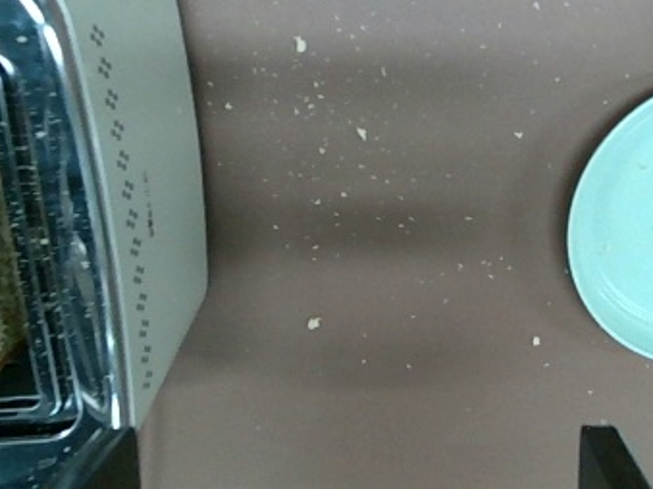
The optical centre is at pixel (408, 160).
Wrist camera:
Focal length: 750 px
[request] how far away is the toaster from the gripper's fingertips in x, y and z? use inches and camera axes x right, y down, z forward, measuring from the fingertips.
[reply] (-4.7, -4.4, 4.0)
